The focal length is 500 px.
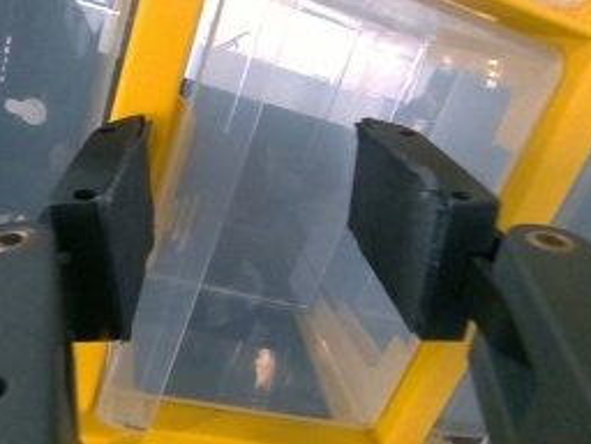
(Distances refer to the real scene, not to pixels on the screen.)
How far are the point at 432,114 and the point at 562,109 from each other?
0.029 metres

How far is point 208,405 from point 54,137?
9.1 centimetres

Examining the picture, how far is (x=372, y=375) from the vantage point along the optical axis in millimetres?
148

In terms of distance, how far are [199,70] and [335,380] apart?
96 millimetres

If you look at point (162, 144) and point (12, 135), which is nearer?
point (162, 144)

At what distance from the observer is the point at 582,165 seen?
4.91 inches

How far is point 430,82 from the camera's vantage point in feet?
0.386

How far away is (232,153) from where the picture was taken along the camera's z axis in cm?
10.5

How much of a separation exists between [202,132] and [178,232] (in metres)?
0.022

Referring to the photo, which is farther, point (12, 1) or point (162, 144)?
point (12, 1)

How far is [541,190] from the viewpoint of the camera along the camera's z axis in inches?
4.94

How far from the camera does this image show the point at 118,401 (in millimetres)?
119

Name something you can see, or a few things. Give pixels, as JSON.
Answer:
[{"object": "clear drawer", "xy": [289, 213]}]

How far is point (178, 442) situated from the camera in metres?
0.128

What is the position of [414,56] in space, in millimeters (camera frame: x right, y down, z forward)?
(26, -37, 114)

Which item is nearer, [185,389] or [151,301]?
[151,301]

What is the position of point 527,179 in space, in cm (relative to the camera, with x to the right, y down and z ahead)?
(5.4, -1.0, 12.6)

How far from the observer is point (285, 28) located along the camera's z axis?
99 mm
